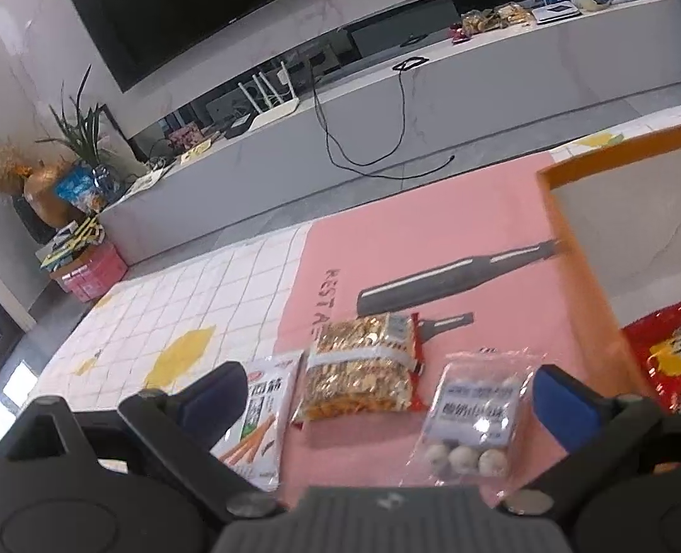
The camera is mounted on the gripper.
How much distance separates the camera from pixel (53, 254) (centimeters)?
=> 187.1cm
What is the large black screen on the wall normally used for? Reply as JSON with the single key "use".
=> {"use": "watching TV shows and videos"}
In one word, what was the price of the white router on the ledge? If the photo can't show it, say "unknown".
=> Unknown
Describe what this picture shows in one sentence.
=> A gripper's two jaws reach toward three packaged snacks lying on a pink and white patterned tablecloth, with an orange-edged box to the right and a long grey ledge in the background.
